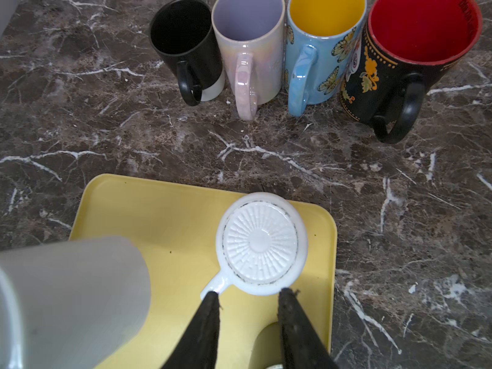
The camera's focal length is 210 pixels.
(1) Would a line sliding down from the top of the photo reach the plain black ceramic mug seen at (182, 39) before the white ceramic mug seen at (262, 242)?
Solution: yes
(2) A helper must lay a rope straight from the camera to one object. Which requires the shortest rope, the white ceramic mug seen at (262, 242) or the plain black ceramic mug seen at (182, 39)?
Solution: the white ceramic mug
(3) If the robot visits the plain black ceramic mug seen at (182, 39) first and then the white ceramic mug seen at (262, 242), which way does it travel between them, left or right?
Solution: right
